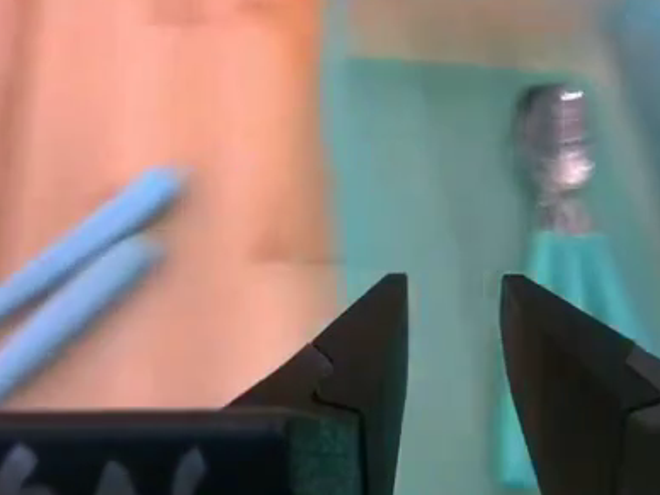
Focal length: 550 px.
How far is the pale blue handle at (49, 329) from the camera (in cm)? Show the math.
Physical span ≈ 1.4 cm
Opposite edges: (35, 313), (63, 345)
Apparent span = sqrt((63 - 35)^2 + (345 - 313)^2) = 43 px
Distance from the camera = focal length * physical span / apparent span = 550 * 1.4 / 43 = 17.9 cm
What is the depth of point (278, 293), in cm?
22.1
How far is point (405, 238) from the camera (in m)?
0.25
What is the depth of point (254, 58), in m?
0.26
